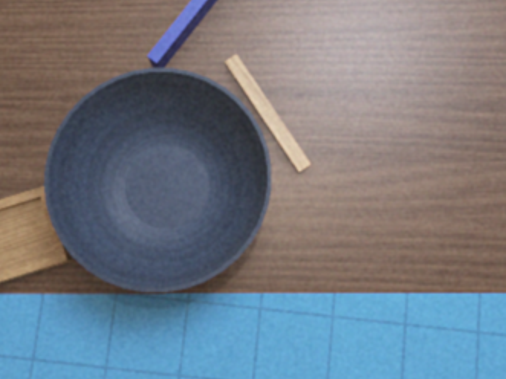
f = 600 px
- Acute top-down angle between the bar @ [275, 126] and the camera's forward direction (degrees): 37
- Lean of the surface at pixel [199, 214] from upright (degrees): 84
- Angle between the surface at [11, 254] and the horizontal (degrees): 0
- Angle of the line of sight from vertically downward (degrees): 8
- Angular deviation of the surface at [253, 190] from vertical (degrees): 31
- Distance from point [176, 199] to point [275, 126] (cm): 10.0
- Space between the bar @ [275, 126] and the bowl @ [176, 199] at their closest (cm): 3.4
